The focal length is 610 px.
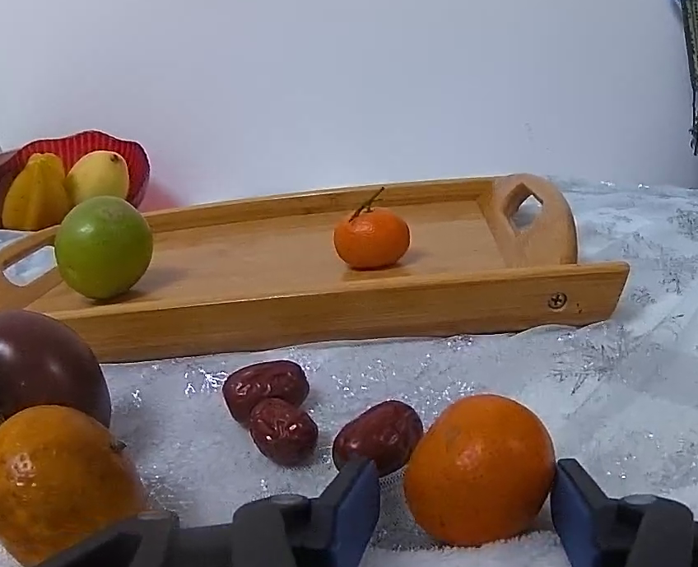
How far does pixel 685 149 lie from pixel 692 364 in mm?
652

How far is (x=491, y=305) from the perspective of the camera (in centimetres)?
24.7

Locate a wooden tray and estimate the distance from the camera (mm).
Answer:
(271, 326), 260 mm

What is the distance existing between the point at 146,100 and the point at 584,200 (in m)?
0.584

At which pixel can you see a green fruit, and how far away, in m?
(104, 248), 0.322 m

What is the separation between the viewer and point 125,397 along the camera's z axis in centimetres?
24.6

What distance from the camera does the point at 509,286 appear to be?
0.798ft

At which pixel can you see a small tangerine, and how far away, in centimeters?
(371, 239), 32.0 centimeters

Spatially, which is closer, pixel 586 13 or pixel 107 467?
pixel 107 467

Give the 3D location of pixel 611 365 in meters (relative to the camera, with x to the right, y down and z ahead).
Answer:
(0.100, 0.031, 0.219)

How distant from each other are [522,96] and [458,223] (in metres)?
0.410

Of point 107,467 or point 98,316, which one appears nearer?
point 107,467

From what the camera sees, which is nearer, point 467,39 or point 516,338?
point 516,338

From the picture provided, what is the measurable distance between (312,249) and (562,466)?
0.933ft

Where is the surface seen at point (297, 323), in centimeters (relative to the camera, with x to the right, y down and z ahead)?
(-2.2, 1.7, 25.9)

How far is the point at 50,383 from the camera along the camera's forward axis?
0.604ft

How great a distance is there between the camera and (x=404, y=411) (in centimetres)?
18.3

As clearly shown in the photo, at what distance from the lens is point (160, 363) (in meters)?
0.267

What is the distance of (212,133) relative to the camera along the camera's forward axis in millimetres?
794

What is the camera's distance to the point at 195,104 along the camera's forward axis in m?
0.783

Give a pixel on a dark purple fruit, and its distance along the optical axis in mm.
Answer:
[28, 375], 183 mm
